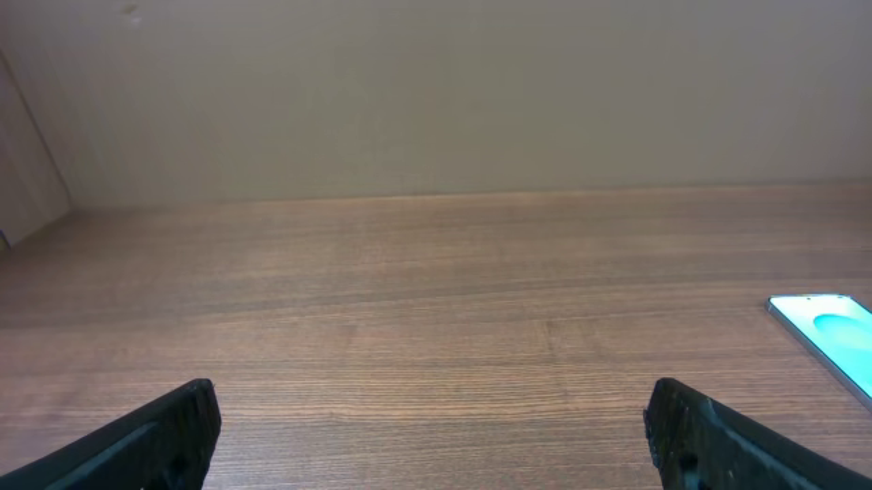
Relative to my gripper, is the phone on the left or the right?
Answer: right
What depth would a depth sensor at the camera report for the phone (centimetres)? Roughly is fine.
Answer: about 36 cm
